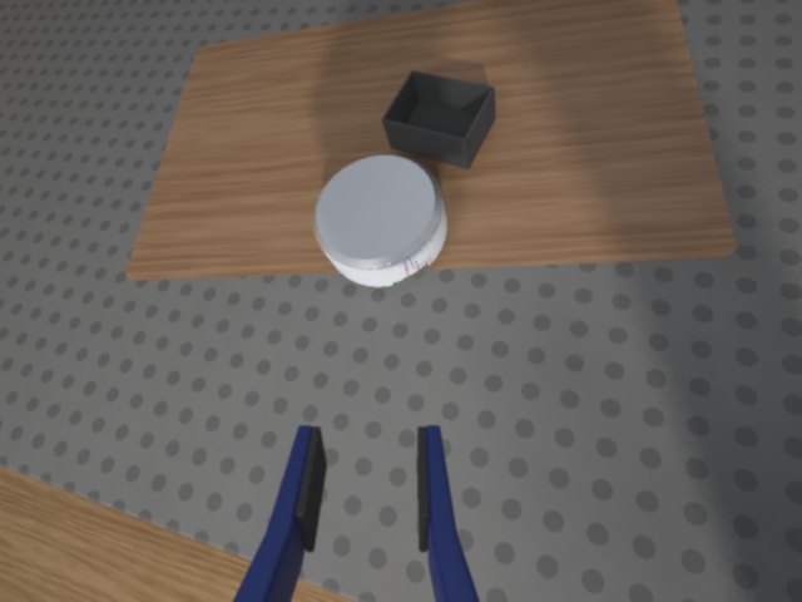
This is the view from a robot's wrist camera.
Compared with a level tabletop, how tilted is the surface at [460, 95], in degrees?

90

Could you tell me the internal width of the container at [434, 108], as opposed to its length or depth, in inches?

1.8

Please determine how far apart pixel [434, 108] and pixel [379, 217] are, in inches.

4.9

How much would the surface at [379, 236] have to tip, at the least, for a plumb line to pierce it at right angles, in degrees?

0

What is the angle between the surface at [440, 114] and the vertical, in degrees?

89

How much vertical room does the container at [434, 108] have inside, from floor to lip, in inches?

1.1

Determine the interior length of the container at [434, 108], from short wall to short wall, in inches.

2.4

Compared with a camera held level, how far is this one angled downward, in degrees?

64

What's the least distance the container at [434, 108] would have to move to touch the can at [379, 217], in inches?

1.0

